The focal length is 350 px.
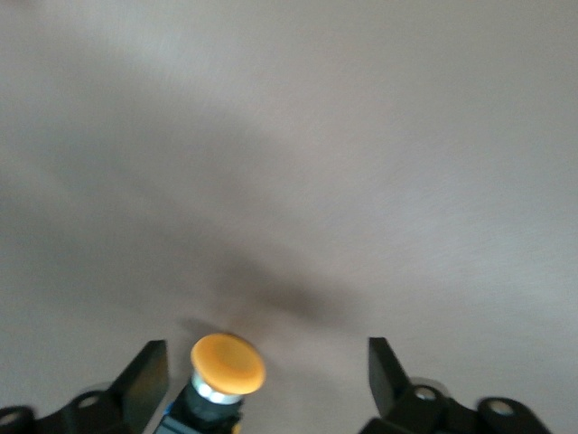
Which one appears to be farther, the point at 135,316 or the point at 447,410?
the point at 135,316

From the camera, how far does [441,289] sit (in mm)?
191

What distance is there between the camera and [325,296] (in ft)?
0.64

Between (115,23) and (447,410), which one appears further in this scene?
(115,23)

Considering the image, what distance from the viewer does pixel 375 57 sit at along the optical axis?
182mm

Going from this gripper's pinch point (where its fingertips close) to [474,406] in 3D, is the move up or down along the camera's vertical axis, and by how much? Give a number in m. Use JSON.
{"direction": "down", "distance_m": 0.046}

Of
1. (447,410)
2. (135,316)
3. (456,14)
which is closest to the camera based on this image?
(447,410)

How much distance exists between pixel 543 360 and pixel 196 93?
240 mm

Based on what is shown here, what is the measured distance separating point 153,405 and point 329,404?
0.11 meters

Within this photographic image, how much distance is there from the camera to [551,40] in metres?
0.18

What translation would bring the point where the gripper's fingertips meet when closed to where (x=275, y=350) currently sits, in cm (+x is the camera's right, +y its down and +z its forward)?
(0.2, 1.6, 3.6)

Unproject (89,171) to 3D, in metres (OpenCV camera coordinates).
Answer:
(-0.113, -0.026, 0.195)

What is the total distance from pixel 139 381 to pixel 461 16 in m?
0.22

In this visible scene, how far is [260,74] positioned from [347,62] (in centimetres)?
4.6

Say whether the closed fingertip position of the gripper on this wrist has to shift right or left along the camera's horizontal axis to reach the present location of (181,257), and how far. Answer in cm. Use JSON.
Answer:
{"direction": "left", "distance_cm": 5.1}

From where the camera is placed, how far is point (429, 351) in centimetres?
19.5

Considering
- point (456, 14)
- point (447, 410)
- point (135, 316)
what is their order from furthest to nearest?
point (135, 316) → point (456, 14) → point (447, 410)

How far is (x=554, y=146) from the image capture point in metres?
0.18

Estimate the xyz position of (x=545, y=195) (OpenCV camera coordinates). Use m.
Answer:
(0.135, -0.012, 0.184)

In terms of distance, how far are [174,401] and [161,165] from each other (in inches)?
4.97

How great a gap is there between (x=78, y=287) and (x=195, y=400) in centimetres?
9.7

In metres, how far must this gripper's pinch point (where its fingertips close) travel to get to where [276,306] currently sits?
0.04

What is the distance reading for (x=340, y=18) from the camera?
0.596 feet

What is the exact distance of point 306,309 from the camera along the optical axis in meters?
0.20

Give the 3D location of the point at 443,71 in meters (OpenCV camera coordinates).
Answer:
(0.079, -0.076, 0.181)

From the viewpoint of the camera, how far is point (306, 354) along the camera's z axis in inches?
7.83

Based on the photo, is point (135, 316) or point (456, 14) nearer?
point (456, 14)
